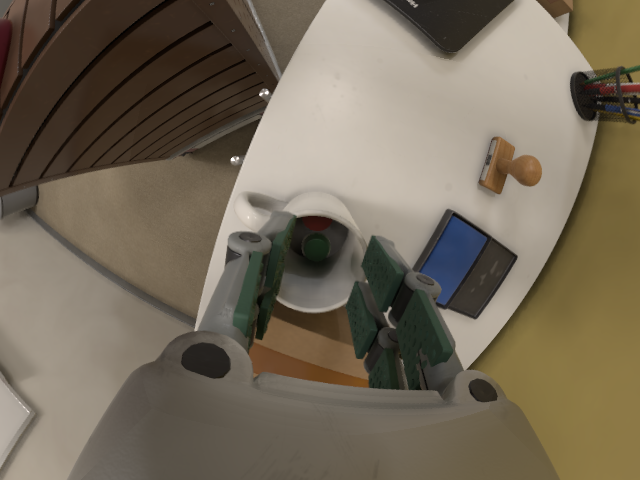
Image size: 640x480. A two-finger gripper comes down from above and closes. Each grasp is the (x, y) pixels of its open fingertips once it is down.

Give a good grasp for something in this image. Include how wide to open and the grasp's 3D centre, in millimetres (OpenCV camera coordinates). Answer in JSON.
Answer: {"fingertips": [[508, 196], [523, 141]], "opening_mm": 61, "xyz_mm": [200, -72, 191]}

